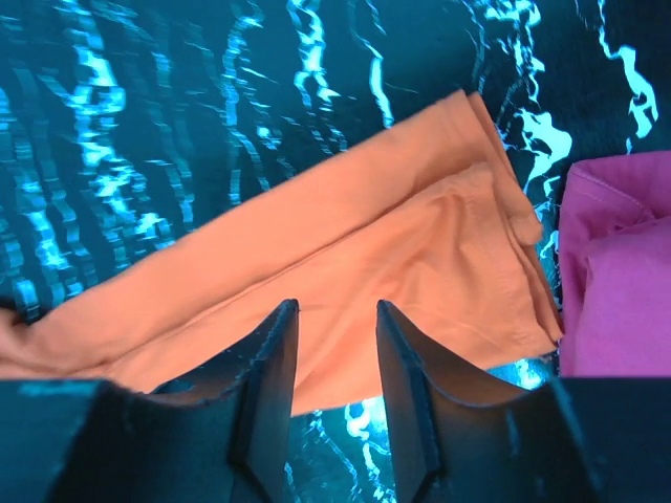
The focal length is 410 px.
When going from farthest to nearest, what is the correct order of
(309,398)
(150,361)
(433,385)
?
(150,361), (309,398), (433,385)

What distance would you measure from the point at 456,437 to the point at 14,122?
50.2 centimetres

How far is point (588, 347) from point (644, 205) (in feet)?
0.269

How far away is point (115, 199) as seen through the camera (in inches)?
14.49

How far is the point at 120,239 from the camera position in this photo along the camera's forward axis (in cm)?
37.3

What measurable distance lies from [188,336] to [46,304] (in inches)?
7.21

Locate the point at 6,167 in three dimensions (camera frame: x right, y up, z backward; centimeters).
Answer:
(-33.4, 8.9, -40.7)

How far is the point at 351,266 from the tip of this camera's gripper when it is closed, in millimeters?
151

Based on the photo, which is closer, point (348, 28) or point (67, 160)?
point (348, 28)

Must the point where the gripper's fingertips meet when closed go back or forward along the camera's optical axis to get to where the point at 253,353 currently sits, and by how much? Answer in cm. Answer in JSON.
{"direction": "back", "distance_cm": 5.5}

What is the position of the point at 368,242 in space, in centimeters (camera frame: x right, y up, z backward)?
(2.0, 0.9, -29.0)

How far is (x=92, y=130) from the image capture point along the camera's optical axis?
14.40 inches

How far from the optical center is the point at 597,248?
0.183 metres

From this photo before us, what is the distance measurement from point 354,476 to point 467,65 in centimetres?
31.6

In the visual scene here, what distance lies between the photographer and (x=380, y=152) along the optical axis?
28.2 centimetres

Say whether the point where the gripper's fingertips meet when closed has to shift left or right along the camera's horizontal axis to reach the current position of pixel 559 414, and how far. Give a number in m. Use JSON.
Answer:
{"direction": "right", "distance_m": 0.019}

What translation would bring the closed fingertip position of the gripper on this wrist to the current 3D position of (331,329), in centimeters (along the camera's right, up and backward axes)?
(-0.4, -3.7, -16.3)

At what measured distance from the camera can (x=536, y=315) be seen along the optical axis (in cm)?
26.3

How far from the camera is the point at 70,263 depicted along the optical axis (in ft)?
1.306

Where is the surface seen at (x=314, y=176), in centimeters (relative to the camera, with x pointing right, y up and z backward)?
(-1.9, 5.8, -30.0)

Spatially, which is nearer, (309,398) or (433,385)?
(433,385)

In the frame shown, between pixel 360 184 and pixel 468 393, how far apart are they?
233 millimetres

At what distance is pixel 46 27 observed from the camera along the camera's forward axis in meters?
0.365

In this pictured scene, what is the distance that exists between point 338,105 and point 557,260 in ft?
0.592

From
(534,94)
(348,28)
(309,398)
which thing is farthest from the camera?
(309,398)

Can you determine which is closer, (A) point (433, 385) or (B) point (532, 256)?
(A) point (433, 385)

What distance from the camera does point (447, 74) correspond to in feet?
0.869
